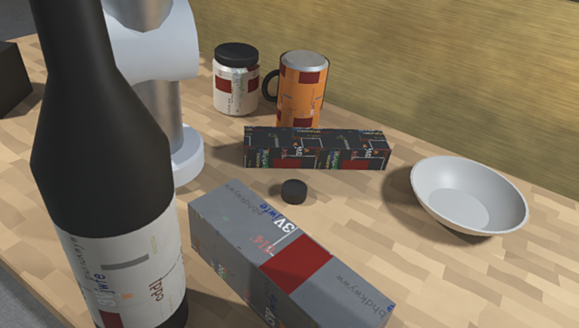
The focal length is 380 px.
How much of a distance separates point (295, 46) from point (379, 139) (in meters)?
0.41

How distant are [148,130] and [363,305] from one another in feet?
0.68

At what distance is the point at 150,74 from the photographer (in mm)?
390

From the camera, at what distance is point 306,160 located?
1.708 ft

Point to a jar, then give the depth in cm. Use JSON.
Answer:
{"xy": [235, 78], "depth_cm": 57.4}

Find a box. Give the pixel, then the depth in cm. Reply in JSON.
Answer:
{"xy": [315, 148], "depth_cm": 51.0}

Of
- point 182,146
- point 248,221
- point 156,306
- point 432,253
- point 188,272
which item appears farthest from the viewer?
point 182,146

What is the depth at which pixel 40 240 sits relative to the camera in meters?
0.39

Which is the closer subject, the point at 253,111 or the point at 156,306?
the point at 156,306

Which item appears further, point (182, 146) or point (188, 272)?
point (182, 146)

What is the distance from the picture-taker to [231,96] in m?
0.59

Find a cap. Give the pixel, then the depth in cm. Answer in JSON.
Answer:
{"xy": [293, 191], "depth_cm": 46.9}

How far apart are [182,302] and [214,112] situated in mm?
368

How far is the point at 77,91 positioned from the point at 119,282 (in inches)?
5.10

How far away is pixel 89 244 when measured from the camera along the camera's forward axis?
0.22 m

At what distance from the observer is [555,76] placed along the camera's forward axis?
61.7 centimetres

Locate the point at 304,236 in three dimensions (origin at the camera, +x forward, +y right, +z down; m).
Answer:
(0.346, 0.014, 0.066)

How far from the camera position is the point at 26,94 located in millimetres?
601

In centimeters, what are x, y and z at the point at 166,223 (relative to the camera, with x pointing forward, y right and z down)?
(25.0, -8.0, 3.9)

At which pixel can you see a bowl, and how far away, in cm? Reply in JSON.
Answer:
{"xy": [468, 196], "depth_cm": 51.4}

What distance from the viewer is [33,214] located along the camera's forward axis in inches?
16.56
